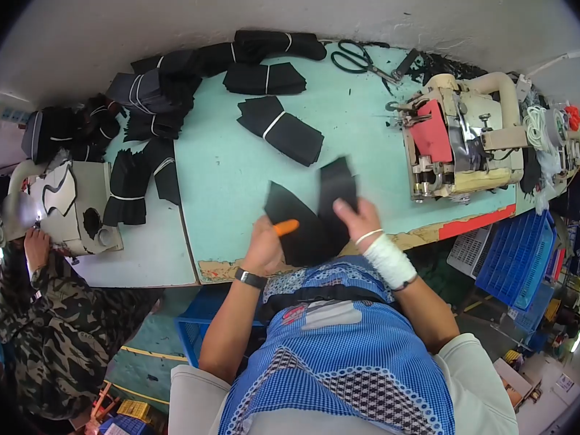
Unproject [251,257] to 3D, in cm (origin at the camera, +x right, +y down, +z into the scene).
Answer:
(-6.7, 6.9, 37.2)

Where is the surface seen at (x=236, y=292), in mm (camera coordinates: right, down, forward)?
(-89, 125, 350)

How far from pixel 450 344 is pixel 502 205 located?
614 millimetres

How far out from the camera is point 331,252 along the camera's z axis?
17.13 inches

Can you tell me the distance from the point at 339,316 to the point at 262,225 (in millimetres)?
200

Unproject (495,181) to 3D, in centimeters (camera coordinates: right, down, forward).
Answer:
(46.9, -8.0, 33.8)

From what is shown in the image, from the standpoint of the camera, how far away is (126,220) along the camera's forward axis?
1.271 feet

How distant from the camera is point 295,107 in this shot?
1.408ft

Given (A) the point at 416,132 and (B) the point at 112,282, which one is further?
(B) the point at 112,282

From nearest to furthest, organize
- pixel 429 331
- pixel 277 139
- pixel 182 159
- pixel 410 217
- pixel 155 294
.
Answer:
pixel 429 331, pixel 277 139, pixel 182 159, pixel 410 217, pixel 155 294

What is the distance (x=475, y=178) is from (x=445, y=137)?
113 millimetres

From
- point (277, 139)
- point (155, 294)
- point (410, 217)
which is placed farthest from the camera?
point (155, 294)

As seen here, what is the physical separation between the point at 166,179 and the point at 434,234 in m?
0.664

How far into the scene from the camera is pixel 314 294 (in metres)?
0.338

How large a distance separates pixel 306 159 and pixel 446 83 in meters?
0.340

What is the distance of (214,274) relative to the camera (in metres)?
0.478

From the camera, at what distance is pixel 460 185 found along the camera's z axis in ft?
1.099

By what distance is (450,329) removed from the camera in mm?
254

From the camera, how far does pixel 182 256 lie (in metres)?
0.479

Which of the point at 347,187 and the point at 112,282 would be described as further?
the point at 112,282

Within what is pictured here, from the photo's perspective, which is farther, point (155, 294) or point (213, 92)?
point (155, 294)

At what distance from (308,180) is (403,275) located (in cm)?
25.4

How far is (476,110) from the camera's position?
309 millimetres
